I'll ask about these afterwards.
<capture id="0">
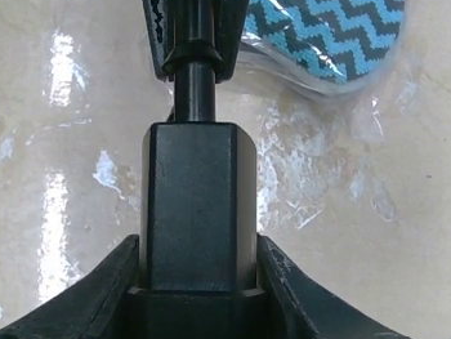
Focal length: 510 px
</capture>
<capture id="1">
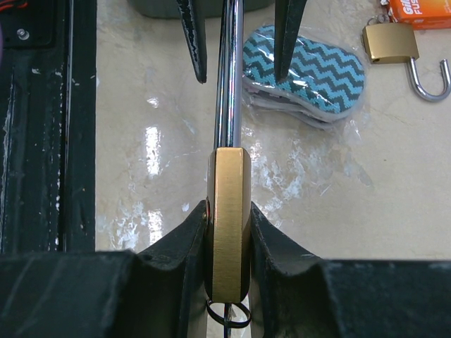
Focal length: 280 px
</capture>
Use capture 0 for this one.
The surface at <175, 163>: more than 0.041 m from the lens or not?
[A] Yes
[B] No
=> A
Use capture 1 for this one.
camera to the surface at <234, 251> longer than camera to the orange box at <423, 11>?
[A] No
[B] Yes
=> A
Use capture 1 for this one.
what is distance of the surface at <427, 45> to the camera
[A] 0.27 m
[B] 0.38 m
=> B
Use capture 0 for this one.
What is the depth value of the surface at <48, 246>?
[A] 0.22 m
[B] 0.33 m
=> B
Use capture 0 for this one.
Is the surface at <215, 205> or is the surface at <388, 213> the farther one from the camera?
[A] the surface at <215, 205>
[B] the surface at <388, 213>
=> B
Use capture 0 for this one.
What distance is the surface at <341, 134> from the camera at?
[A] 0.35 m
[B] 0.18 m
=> A
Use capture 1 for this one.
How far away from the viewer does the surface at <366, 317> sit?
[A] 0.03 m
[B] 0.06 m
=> A
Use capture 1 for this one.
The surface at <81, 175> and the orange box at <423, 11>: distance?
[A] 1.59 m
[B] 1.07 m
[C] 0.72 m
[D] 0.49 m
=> D
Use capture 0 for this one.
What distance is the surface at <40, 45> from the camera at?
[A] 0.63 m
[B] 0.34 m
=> B
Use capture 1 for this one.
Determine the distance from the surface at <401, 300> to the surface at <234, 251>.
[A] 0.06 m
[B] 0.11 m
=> A
